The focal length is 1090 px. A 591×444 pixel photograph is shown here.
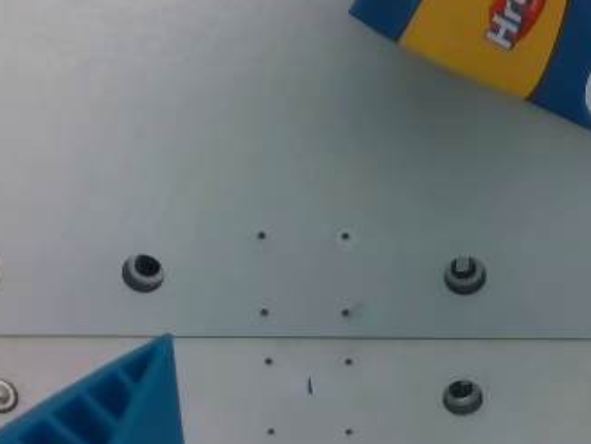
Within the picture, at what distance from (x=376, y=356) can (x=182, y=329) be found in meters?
0.09

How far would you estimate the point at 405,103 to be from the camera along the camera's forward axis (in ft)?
1.45

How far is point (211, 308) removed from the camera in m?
0.48

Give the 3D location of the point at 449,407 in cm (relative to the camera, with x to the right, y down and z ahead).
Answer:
(7.0, 8.4, 48.5)

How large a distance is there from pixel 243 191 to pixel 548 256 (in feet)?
0.43

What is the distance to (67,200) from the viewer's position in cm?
46.6

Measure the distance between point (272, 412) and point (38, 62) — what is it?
180 millimetres

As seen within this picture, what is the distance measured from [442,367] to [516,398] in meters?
0.04

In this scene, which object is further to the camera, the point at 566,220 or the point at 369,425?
the point at 369,425

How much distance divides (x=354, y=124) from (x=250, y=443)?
15.6cm

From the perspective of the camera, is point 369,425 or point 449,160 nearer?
point 449,160

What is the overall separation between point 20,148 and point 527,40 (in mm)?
209

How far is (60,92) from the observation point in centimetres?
45.1

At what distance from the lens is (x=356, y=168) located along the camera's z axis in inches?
17.80

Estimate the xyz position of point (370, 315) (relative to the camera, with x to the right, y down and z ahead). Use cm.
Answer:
(3.3, 4.1, 47.3)

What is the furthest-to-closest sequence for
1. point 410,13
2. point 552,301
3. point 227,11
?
point 552,301 → point 227,11 → point 410,13

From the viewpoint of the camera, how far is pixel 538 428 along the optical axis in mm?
486

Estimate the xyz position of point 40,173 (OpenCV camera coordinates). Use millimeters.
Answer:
(-105, -20, 463)

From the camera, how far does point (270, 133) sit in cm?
45.0

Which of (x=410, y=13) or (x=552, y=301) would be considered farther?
(x=552, y=301)

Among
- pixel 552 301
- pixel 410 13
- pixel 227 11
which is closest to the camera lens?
pixel 410 13

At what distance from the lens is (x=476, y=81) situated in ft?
1.44

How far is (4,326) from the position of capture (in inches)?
19.18
